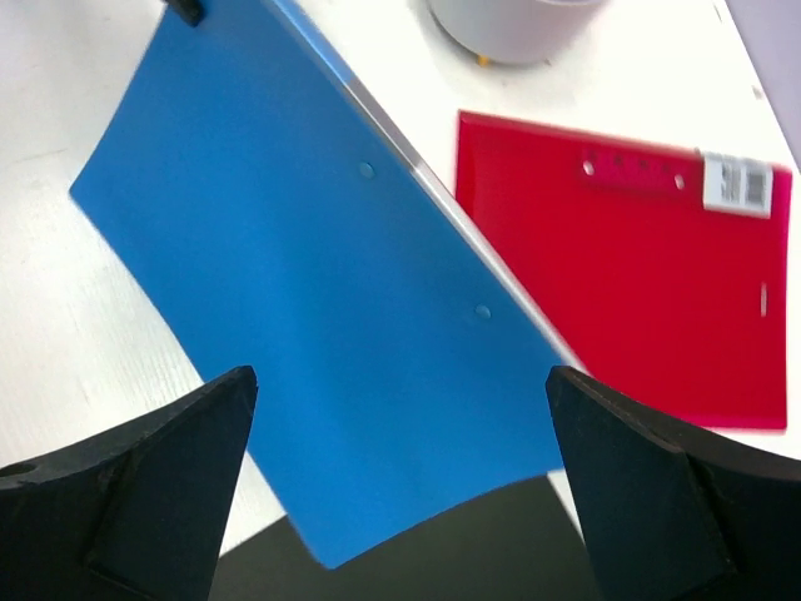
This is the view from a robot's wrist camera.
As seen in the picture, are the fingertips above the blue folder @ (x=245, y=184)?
No.
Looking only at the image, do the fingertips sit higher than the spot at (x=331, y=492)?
Yes.
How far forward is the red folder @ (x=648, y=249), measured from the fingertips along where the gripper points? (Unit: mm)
The red folder @ (x=648, y=249) is 228 millimetres ahead.
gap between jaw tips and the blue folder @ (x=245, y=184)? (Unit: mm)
It's 141 millimetres.
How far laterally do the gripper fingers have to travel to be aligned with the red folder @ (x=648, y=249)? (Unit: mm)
Roughly 209 millimetres right.
